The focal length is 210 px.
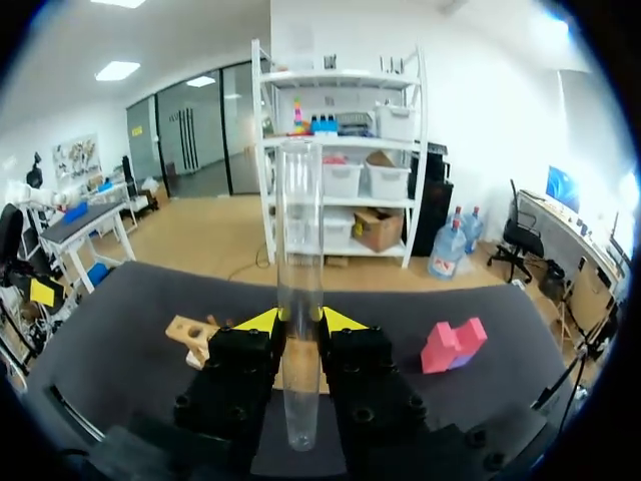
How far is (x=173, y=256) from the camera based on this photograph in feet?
6.306

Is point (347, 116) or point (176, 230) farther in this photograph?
point (176, 230)

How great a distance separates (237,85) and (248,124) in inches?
27.18

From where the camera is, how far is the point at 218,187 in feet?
11.273

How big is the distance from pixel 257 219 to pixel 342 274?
1371 millimetres

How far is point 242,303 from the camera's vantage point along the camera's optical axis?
385 mm

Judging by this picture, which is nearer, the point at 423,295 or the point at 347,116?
the point at 423,295

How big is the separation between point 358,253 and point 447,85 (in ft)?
5.884

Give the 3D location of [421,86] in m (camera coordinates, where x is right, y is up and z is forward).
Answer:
(0.734, 0.946, 0.974)

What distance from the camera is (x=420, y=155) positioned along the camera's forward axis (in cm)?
122.0

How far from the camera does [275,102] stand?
1577 millimetres

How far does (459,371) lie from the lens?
214mm

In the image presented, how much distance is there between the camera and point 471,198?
1707mm

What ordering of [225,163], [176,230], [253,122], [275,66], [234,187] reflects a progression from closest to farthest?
[275,66], [176,230], [253,122], [225,163], [234,187]

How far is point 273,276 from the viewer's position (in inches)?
65.00

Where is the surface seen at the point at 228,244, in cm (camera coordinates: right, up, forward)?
(-81.8, -11.4, 210.4)

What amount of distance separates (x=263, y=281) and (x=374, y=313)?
4.434 ft

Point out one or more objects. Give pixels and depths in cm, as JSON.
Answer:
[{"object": "pink block", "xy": [453, 342], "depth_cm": 19.6}, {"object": "test tube", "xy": [300, 251], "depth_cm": 9.2}, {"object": "wooden rack", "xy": [193, 337], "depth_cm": 22.1}]
